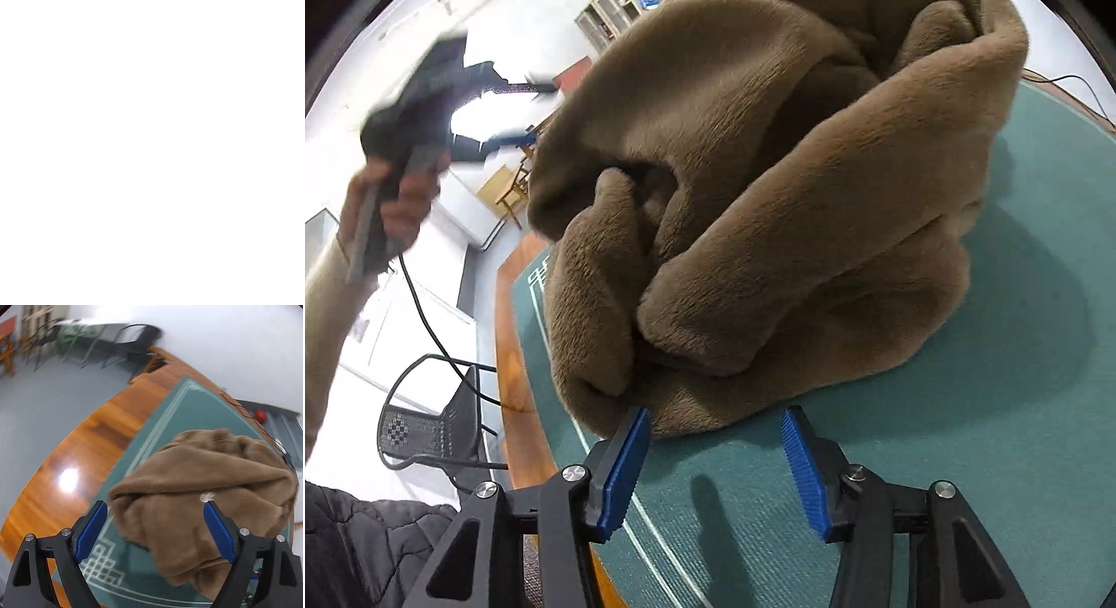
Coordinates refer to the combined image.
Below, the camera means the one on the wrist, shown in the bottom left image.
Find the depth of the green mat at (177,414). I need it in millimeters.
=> Roughly 392 mm from the viewpoint.
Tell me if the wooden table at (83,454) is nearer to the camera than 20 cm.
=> Nope.
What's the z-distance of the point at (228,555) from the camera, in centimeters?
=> Around 5.7 cm.
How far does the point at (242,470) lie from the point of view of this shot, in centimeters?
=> Depth: 17.3 cm.
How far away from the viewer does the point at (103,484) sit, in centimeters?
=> That's 23.5 cm.
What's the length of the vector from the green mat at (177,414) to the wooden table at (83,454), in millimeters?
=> Around 271 mm.
